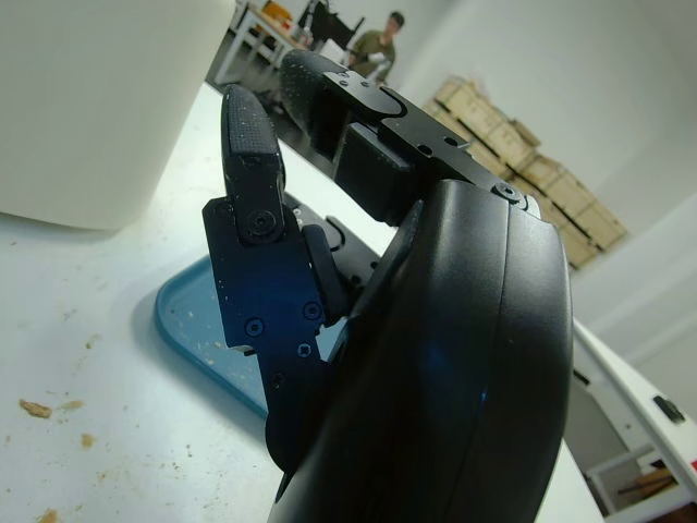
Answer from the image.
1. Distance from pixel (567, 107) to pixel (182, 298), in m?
3.2
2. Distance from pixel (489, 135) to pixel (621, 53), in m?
1.1
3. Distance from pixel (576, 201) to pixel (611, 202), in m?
0.6
